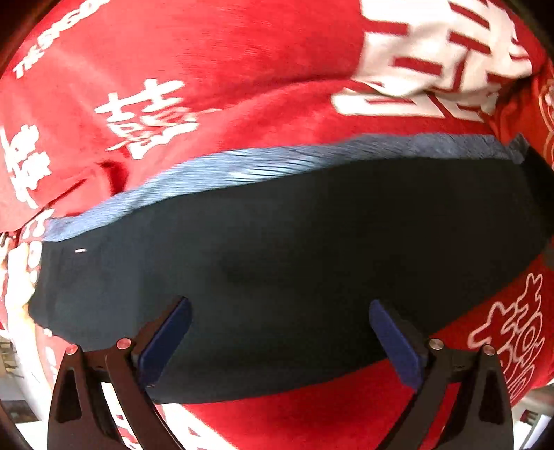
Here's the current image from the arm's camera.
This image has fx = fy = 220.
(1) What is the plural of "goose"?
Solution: Geese
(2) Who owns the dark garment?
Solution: I can't tell who owns it from the photo.
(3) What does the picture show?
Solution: A dark piece of clothing with a grey-blue edge lies on red fabric with white designs, with gripper fingers reaching in from below.
(4) Which has the larger depth value, the dark navy pants at (295, 249) or the lighter blue-grey waistband at (264, 165)? Reply in plain English.
Solution: I'd go with the lighter blue-grey waistband.
(5) Say how far the lighter blue-grey waistband at (264, 165) is from the dark navy pants at (295, 249). Reply in plain English.
Solution: About 8.4 cm apart.
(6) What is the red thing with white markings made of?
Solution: Fabric
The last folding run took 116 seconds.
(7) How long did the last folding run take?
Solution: 116 seconds
(8) The point at (326, 161) and the point at (203, 274): which one is nearer to the camera? Reply in plain English.
Solution: The point at (203, 274) is the nearer one.
